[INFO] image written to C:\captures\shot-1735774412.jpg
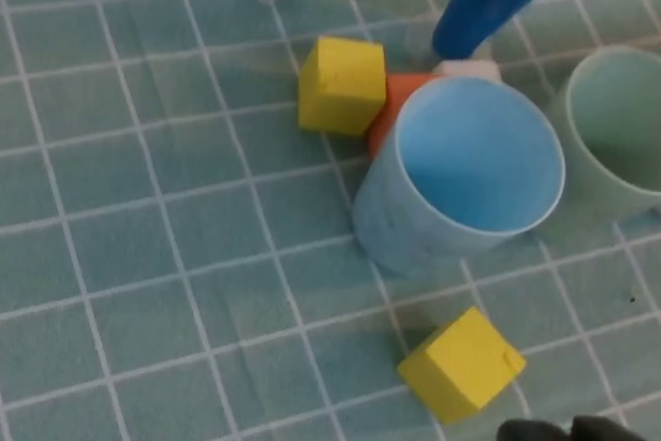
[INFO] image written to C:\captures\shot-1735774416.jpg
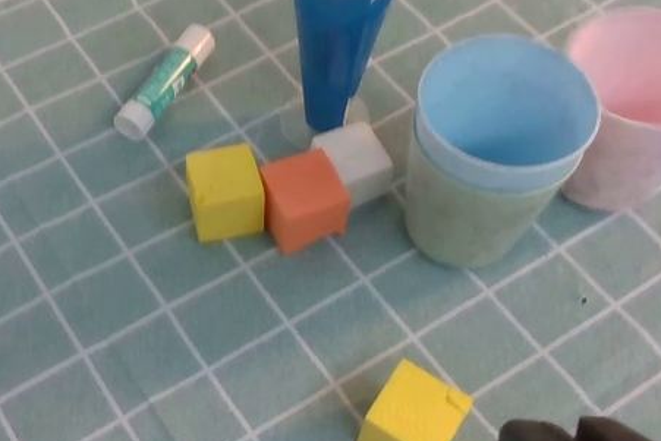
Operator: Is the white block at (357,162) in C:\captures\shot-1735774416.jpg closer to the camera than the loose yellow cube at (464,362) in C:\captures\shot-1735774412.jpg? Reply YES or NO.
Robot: NO
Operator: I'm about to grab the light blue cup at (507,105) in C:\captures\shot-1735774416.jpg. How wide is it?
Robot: About 7.5cm
